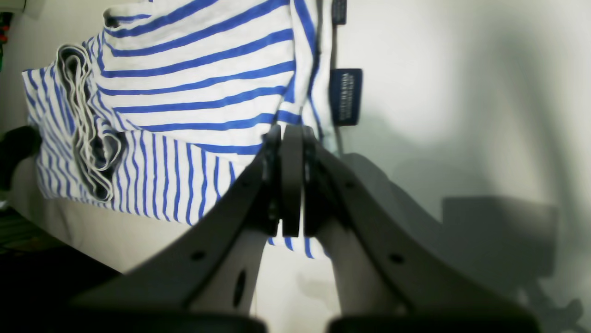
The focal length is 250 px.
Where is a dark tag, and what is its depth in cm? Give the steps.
Position in the image: (345, 77)
Edges: (346, 69), (346, 125)
Size in the image = 125 − 69 = 56 px
Actual size ≈ 3.3 cm
Distance from the camera = focal length × actual size / size in the image = 250 × 3.3 / 56 = 14.7 cm
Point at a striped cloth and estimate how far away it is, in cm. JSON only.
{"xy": [159, 100], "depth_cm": 23.2}
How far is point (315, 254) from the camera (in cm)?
17.7
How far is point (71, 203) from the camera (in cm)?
39.4
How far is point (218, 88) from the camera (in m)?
0.20
